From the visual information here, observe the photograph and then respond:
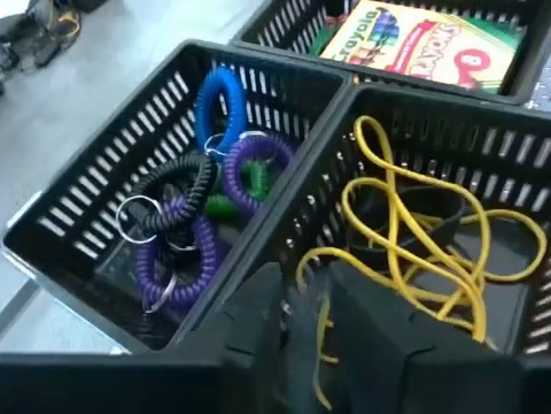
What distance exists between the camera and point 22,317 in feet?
4.38

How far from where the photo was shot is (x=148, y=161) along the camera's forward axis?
21.7 centimetres

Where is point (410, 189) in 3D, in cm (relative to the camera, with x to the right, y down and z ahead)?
(6.4, -0.8, 17.6)

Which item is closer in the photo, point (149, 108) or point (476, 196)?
point (476, 196)

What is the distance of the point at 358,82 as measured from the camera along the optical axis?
0.18 meters

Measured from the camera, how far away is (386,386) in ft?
0.22

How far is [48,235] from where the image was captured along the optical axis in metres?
0.18

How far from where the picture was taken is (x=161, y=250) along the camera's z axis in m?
0.19

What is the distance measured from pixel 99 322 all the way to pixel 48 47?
9.702 ft

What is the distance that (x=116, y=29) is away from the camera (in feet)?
7.90

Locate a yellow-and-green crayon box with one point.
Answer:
(419, 40)

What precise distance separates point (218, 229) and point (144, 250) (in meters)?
0.04

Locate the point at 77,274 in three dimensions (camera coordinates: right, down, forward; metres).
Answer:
(-0.102, 0.035, 0.189)

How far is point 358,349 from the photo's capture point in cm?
8.1

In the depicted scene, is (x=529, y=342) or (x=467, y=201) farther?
(x=467, y=201)

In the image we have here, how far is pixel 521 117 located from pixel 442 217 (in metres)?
0.06

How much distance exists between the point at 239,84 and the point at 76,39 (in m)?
2.80

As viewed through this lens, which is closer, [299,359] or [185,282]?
[299,359]
